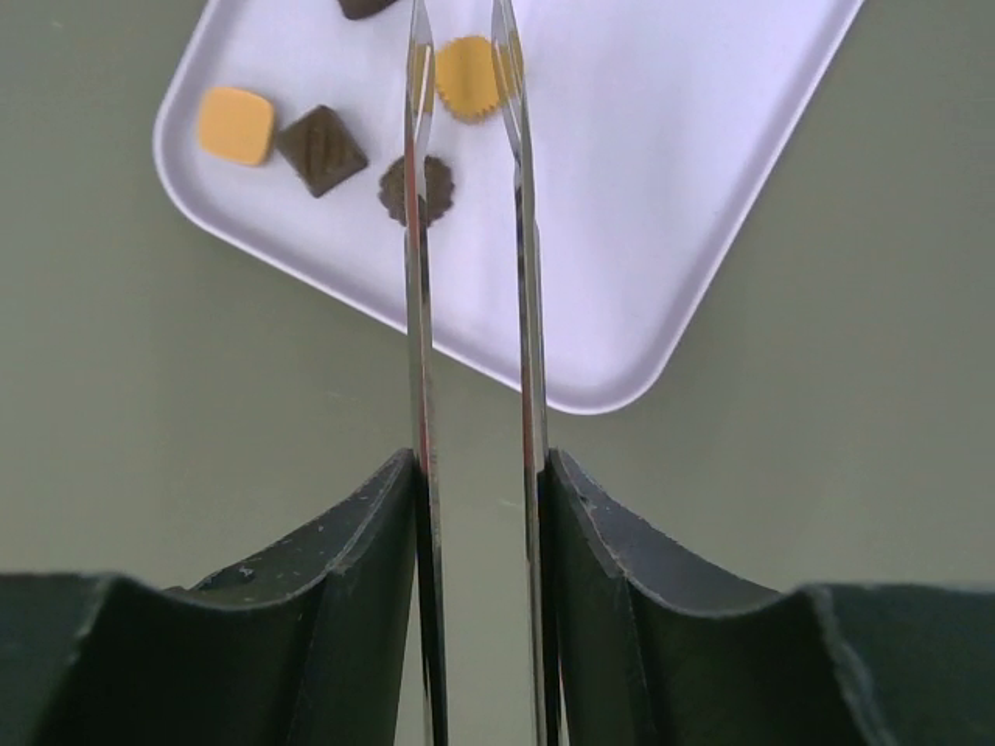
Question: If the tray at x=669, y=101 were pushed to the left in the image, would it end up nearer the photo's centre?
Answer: yes

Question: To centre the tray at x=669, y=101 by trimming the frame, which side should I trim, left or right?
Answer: left

